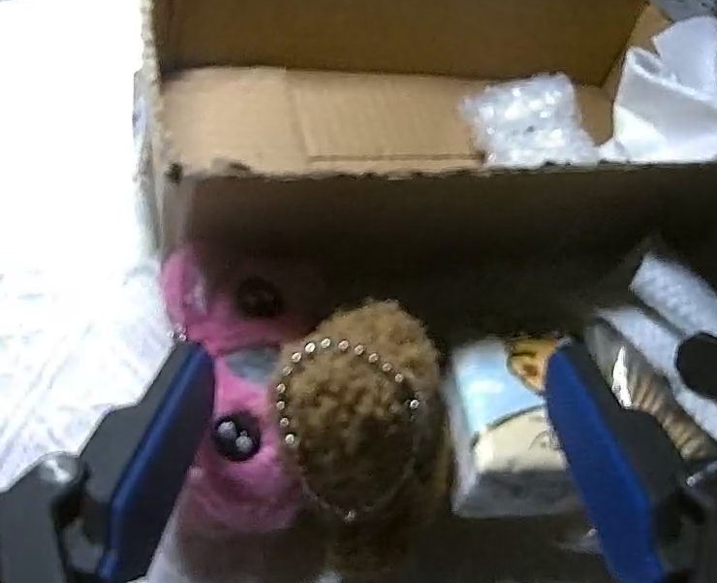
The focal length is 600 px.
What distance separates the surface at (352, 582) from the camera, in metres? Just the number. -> 0.152
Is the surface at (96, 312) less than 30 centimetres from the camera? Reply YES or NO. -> YES
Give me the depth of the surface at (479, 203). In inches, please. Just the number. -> 6.5
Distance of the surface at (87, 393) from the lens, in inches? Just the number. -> 6.3
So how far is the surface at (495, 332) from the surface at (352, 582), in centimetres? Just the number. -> 8.6
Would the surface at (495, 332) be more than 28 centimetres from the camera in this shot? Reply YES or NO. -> NO
